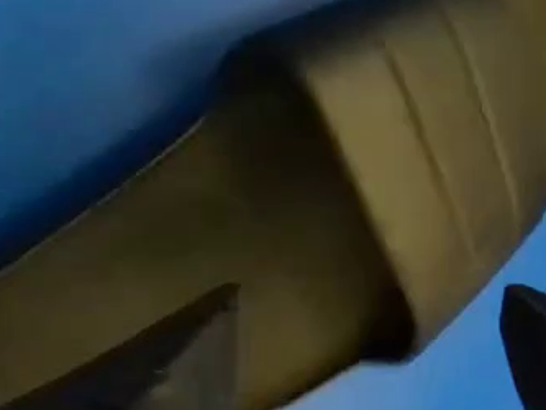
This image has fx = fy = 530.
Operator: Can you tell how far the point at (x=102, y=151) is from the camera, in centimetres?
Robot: 16.3 cm
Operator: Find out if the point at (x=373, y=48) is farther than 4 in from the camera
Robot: yes
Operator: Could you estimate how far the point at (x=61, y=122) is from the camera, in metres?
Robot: 0.159 m
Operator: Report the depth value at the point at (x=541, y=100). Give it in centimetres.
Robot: 16.3 cm
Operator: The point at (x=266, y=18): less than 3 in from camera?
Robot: no
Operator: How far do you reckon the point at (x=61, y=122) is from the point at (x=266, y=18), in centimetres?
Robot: 7.0 cm
